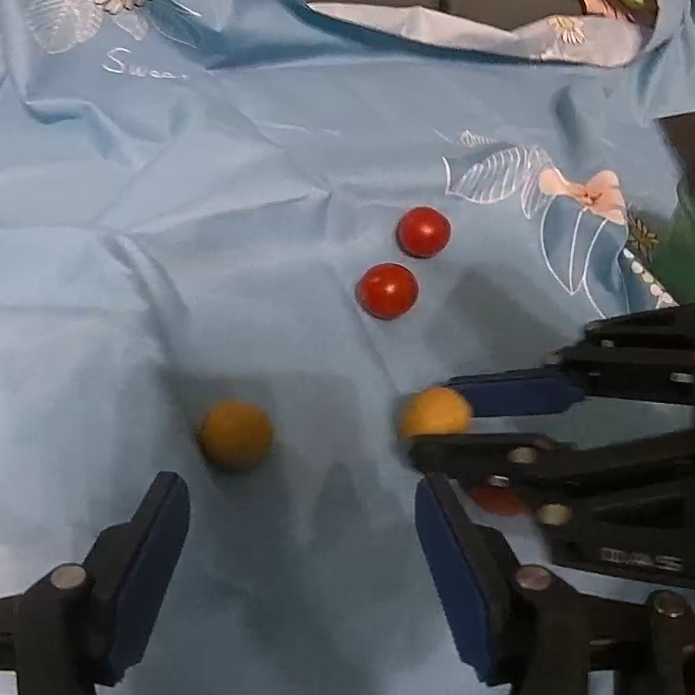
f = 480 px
Which vertical direction in the frame gets the light-blue cloth near column 140, row 207 over to the tan round fruit near column 236, row 434? -> down
From what you can see, is the tan round fruit near column 236, row 434 too wide to fit between fingers opened to 1 centimetre? -> yes
Which way must the light-blue cloth near column 140, row 207 move to be centred horizontally in the photo, right or left? -> right
